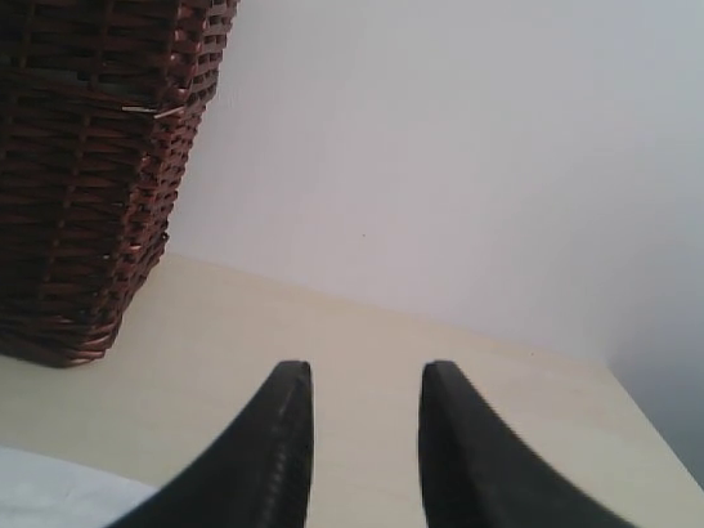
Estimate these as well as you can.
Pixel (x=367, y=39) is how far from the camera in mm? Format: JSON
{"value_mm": 601}

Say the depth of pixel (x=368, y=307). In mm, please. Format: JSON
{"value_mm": 715}

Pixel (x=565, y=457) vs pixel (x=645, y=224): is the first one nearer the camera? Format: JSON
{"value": true}

